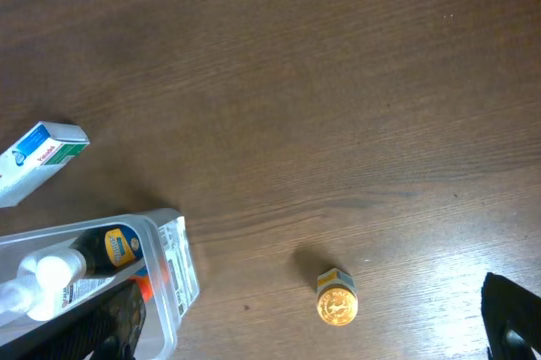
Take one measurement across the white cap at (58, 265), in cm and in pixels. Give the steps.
Actual size: about 2.7 cm
Edge pixels: (53, 254), (68, 284)
Apparent size = sqrt((68 - 53)^2 + (284 - 254)^2) = 34 px
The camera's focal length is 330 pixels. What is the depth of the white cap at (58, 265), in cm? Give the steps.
Depth = focal length * actual size / apparent size = 330 * 2.7 / 34 = 26.2 cm
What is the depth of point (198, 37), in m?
0.35
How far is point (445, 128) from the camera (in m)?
0.34
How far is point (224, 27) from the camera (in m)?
0.35
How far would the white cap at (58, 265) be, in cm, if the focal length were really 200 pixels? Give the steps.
Depth = focal length * actual size / apparent size = 200 * 2.7 / 34 = 15.9 cm
